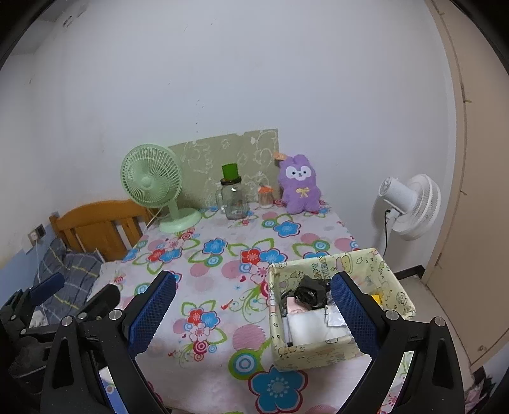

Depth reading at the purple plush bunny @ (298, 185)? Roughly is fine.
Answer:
64 cm
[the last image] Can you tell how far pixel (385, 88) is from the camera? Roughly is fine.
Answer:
55 cm
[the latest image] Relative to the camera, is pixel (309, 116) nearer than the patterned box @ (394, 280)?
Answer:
no
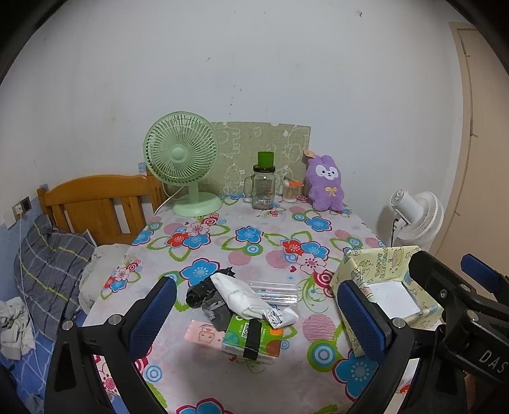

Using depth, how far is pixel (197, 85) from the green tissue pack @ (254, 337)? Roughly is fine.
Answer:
74 cm
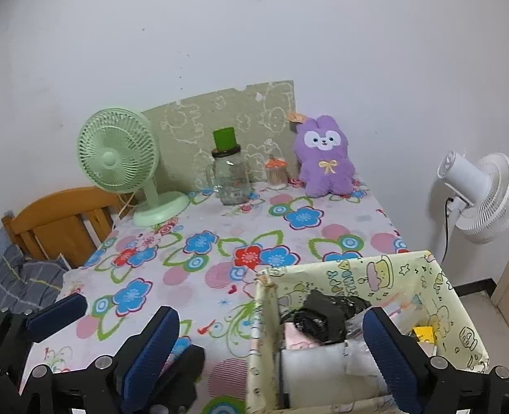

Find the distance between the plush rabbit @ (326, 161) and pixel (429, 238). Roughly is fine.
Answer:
57 cm
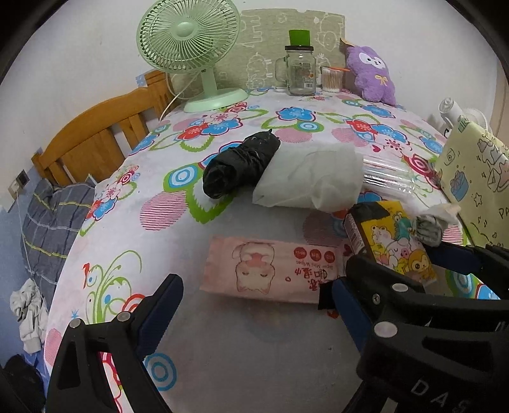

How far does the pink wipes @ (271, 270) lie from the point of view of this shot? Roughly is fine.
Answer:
12 cm
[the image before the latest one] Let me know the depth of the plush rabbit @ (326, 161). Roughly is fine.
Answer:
57 cm
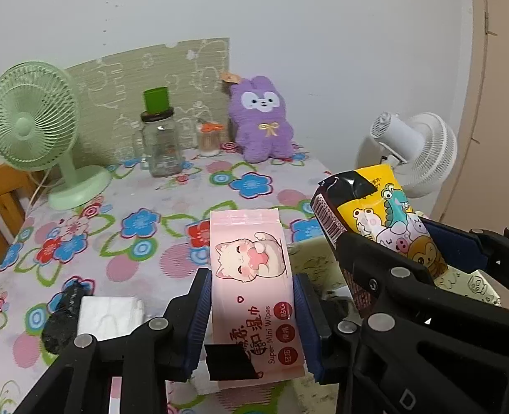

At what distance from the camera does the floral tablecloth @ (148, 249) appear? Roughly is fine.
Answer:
35 cm
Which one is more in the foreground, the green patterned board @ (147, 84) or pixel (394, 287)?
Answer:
pixel (394, 287)
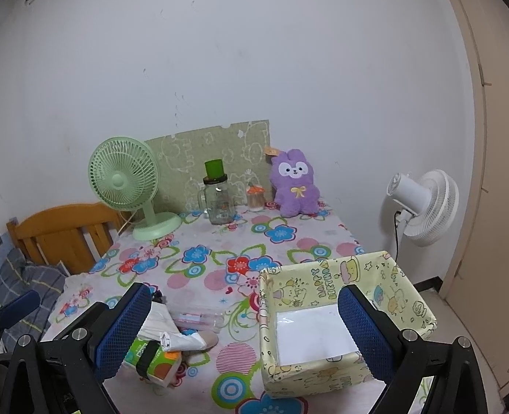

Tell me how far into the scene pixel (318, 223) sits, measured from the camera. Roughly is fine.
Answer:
60 cm
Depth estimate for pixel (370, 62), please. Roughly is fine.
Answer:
62 cm
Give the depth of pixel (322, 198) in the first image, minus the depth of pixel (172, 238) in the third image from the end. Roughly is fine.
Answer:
61 cm
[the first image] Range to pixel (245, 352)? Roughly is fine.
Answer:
26 cm
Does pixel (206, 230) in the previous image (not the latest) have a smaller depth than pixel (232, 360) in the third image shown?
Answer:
no
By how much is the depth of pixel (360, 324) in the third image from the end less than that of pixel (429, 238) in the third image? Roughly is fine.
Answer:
71 cm
